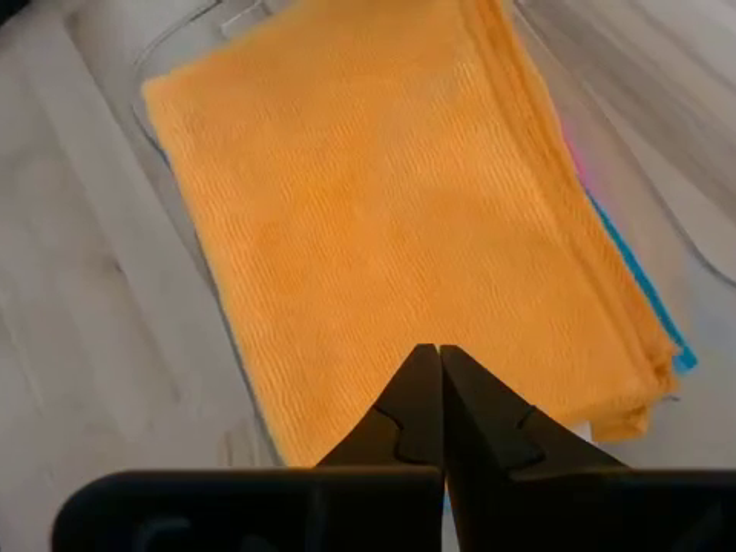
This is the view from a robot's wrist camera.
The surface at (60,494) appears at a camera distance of 31 cm.
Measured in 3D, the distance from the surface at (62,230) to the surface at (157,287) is 10 cm.
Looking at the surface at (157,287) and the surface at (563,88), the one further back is the surface at (157,287).
